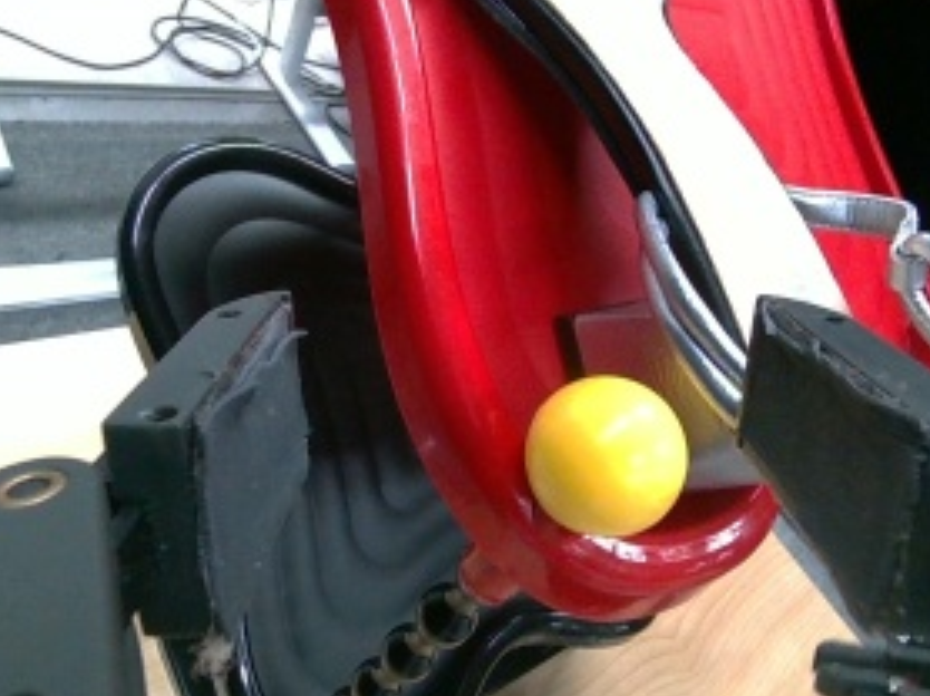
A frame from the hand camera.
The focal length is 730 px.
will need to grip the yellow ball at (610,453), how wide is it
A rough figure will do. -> 3 cm
